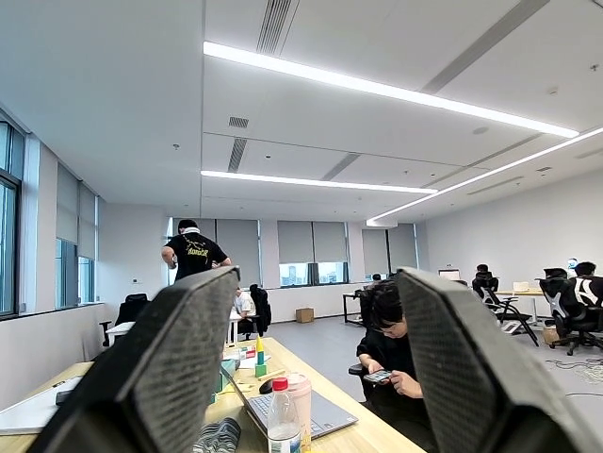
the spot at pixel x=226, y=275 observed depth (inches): 3
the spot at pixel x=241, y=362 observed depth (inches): 52
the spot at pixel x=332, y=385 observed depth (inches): 40
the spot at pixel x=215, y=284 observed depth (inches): 3
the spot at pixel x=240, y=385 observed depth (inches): 42
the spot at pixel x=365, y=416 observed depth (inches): 31
